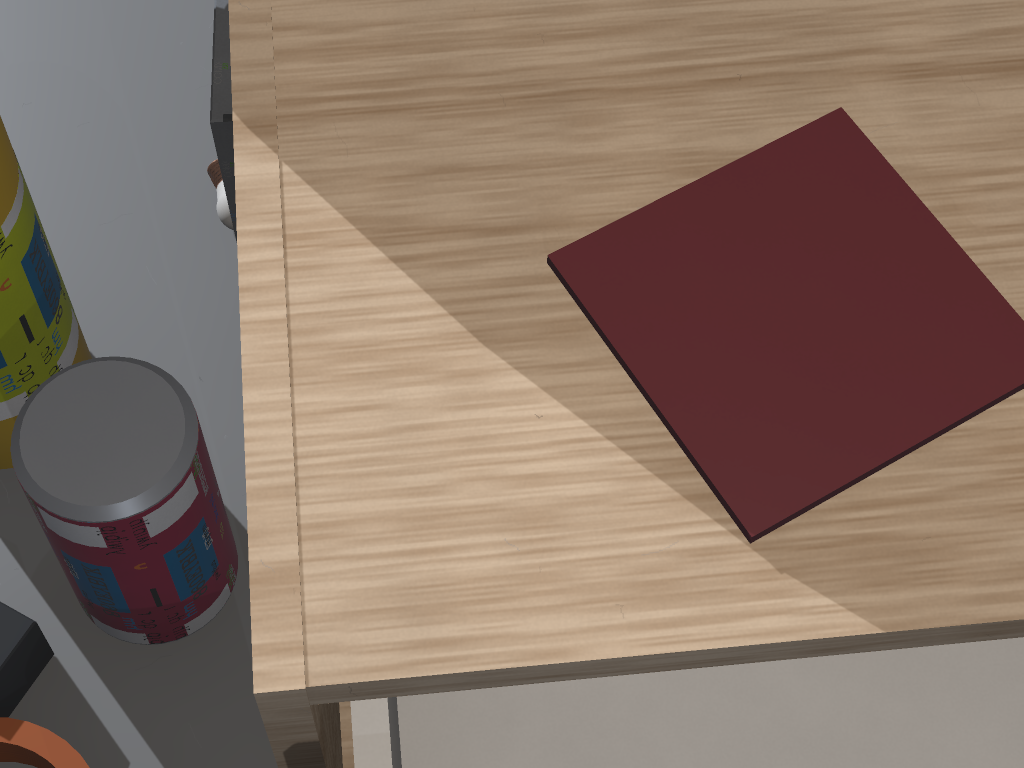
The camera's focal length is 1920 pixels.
> Tell me the distance between the camera and the can near <127, 497>. (Unit: cm)
66.1 cm
> Depth to the spot at pixel <33, 521>, please. (Unit: cm)
79.2 cm
> Which of the spot at pixel <500, 45> and the spot at pixel <100, 347> is at the greater distance from the camera?
the spot at pixel <100, 347>
> Distance of the tile near <796, 320> from the lens, in cm?
42.1 cm
> Which is the far one, the spot at pixel <7, 448> or the spot at pixel <423, 223>?
the spot at pixel <7, 448>
> Of the two, the spot at pixel <459, 707> and the spot at pixel <24, 507>, which is closest to the camera?
the spot at pixel <459, 707>
